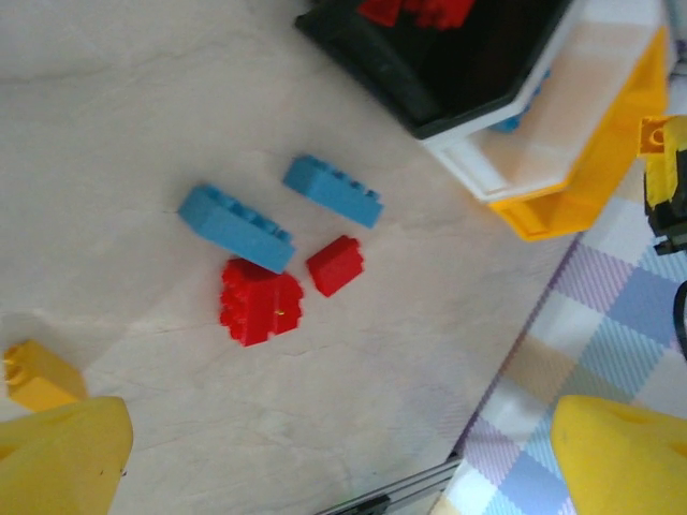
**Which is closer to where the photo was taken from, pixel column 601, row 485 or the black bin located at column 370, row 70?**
Pixel column 601, row 485

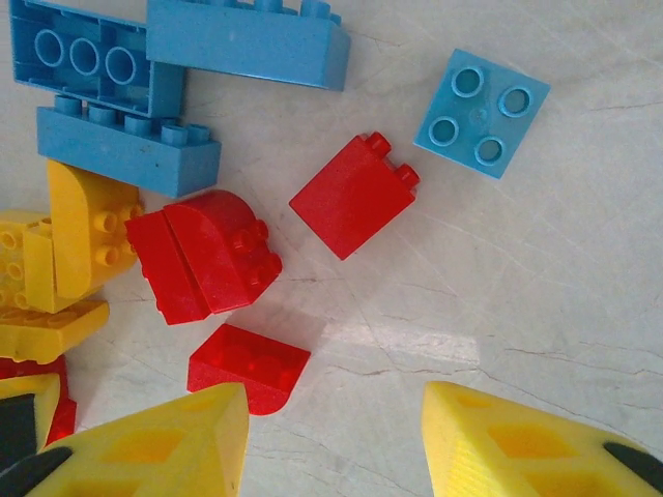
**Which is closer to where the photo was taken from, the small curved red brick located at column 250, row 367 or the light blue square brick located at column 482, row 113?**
The light blue square brick

